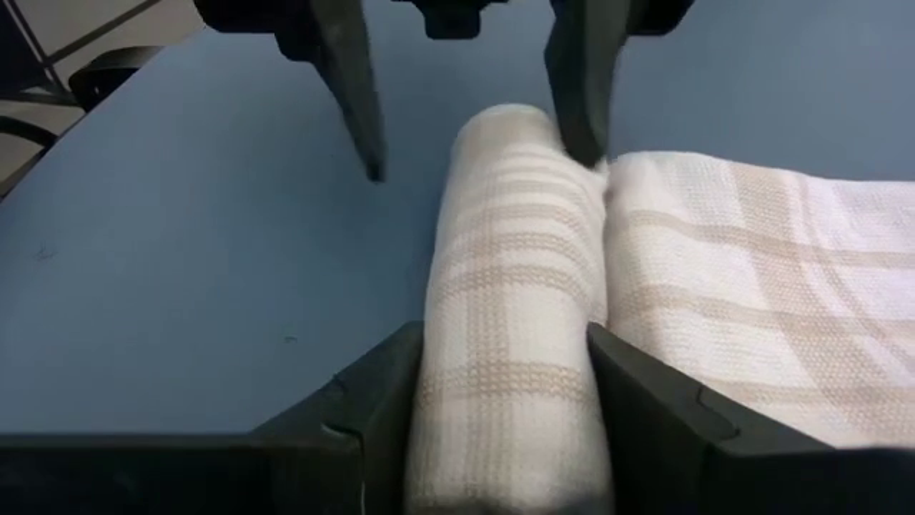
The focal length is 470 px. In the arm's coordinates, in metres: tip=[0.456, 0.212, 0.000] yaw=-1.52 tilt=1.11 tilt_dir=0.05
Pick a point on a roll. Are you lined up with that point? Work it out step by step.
Roll: pixel (509, 309)
Spot straight below the gripper: (502, 338)
Gap right in the image: about -0.001 m
Gap up in the image: about -0.007 m (measured parallel to the ground, though from here the point appears above the landing spot)
Image right, in the arm's axes = (cos(yaw), sin(yaw)) = (cos(-1.52), sin(-1.52)) = (0.051, -0.999)
Image up, in the arm's axes = (-sin(yaw), cos(yaw)) = (0.999, 0.051)
Move = gap right * image right + gap up * image up = -0.001 * (0.051, -0.999) + (-0.007) * (0.999, 0.051) = (-0.007, 0.001) m
Target = tip + move = (0.456, 0.212) + (-0.007, 0.001) = (0.449, 0.213) m
Distance to move = sqrt((-0.007)^2 + 0.001^2) = 0.007 m
Lined up (within 0.02 m)? 0.007 < 0.02, so yes
